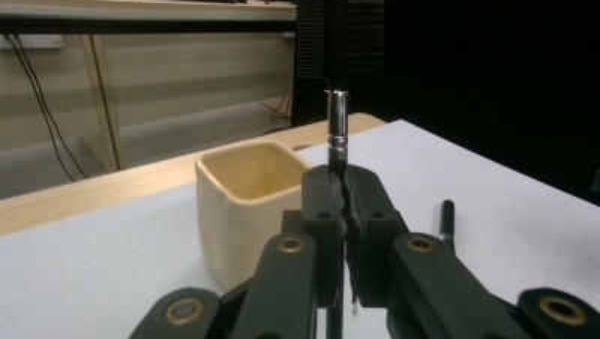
**Question:** Looking at this photo, what's the depth of the spot at pixel 77,261? Use inches. No need to be exact.
**Answer:** About 11in from the camera.

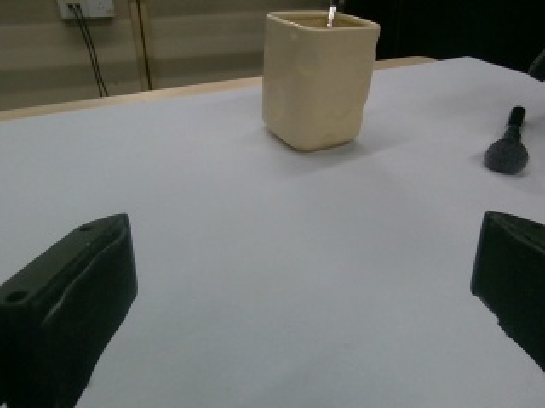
**Question:** Looking at this photo, what's the depth of the spot at pixel 428,318? Use inches. No need to be exact.
**Answer:** About 8in from the camera.

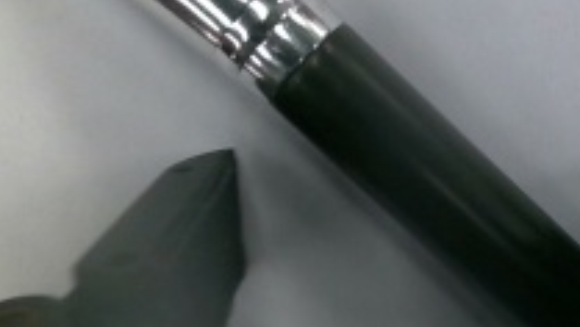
**Question:** Looking at this photo, what's the depth of the spot at pixel 192,151? Use inches. No need to be exact.
**Answer:** About 4in from the camera.

